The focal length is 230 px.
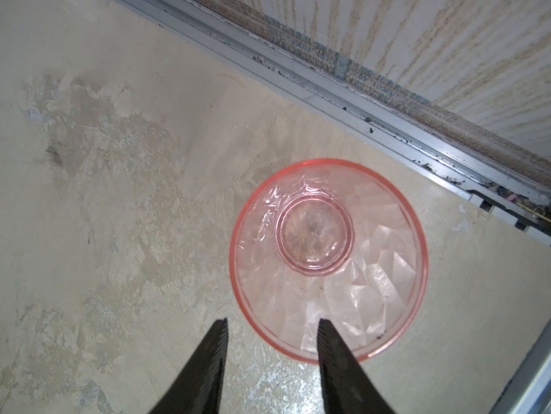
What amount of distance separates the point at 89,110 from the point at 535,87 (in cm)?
32.3

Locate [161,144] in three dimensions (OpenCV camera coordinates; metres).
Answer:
(-0.100, -0.052, 0.203)

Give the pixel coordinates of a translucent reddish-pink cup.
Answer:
[328, 258]

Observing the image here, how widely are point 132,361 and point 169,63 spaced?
252 mm

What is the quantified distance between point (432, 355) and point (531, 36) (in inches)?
7.69

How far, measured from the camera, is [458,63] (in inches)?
5.48

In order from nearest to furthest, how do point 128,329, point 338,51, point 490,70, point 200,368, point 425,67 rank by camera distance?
point 200,368 → point 490,70 → point 425,67 → point 338,51 → point 128,329

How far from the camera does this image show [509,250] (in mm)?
174

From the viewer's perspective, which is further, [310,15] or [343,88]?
[343,88]

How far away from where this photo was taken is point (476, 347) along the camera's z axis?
0.179 meters

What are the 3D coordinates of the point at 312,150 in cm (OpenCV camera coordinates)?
(3.0, -4.3, 18.8)

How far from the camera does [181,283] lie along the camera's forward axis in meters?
0.204

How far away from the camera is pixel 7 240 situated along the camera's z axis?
22.3 cm

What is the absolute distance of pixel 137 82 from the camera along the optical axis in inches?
8.02

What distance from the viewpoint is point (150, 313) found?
20.8 cm

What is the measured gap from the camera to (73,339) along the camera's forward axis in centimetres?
21.8

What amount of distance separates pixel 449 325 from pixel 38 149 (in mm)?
385

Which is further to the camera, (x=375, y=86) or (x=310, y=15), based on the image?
(x=375, y=86)
